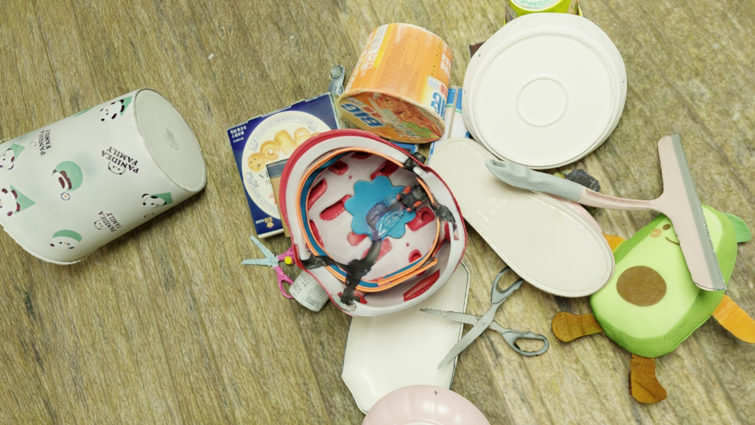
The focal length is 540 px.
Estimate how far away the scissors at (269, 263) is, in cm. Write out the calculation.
Edge pixels: (241, 263), (292, 280)
Real span across the view ≈ 8.5 cm
Span in pixels = sqrt((292 - 241)^2 + (280 - 263)^2) = 54 px
Distance from the camera = focal length * real span / span in pixels = 540 * 8.5 / 54 = 85.0 cm
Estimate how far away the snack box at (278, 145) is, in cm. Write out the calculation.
Edge pixels: (249, 119), (282, 232)
Real span across the view ≈ 18.1 cm
Span in pixels = sqrt((282 - 249)^2 + (232 - 119)^2) = 118 px
Distance from the camera = focal length * real span / span in pixels = 540 * 18.1 / 118 = 82.8 cm
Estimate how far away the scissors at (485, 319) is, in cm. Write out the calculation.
Edge pixels: (437, 368), (527, 332)
Real span across the view ≈ 12.9 cm
Span in pixels = sqrt((527 - 437)^2 + (368 - 332)^2) = 97 px
Distance from the camera = focal length * real span / span in pixels = 540 * 12.9 / 97 = 71.8 cm
